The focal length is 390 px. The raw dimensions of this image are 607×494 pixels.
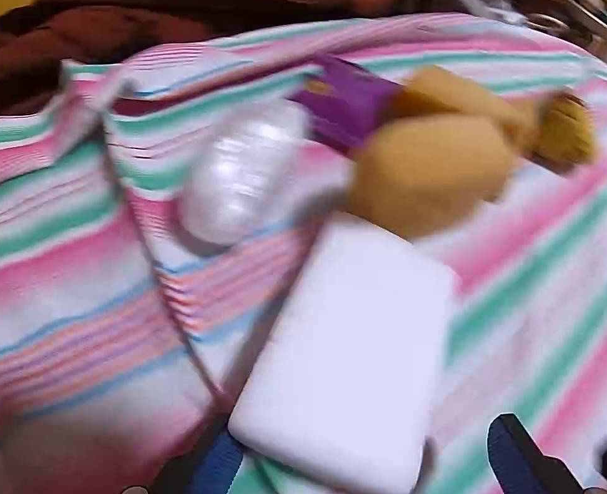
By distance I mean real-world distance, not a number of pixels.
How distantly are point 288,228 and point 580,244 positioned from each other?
0.584 feet

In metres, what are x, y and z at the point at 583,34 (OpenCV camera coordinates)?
(1.250, -1.114, 1.275)

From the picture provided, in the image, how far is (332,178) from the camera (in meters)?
0.19

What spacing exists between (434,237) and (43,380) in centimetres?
18.0

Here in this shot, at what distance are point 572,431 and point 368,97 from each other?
0.20 meters

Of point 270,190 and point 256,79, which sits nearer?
point 270,190

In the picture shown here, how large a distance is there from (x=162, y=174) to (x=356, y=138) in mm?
98

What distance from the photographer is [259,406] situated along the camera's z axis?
0.10 m

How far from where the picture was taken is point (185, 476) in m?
0.08

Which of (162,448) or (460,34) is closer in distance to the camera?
(162,448)

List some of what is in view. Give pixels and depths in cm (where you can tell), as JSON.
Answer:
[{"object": "white foam block", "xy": [341, 364], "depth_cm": 11.1}, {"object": "purple box", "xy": [348, 106], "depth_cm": 19.2}, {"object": "striped cloth", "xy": [593, 263], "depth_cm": 18.7}, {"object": "yellow patterned pouch", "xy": [567, 131], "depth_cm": 20.8}, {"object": "brown garment", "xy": [60, 36]}]

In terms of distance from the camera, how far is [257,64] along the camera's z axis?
0.21m

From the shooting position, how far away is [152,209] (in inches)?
6.00

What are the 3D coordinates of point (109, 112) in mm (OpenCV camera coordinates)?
(-98, -70, 167)

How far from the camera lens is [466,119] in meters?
0.14

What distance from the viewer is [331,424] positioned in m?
0.10

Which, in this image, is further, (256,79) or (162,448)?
(256,79)

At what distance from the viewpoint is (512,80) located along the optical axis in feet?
0.98
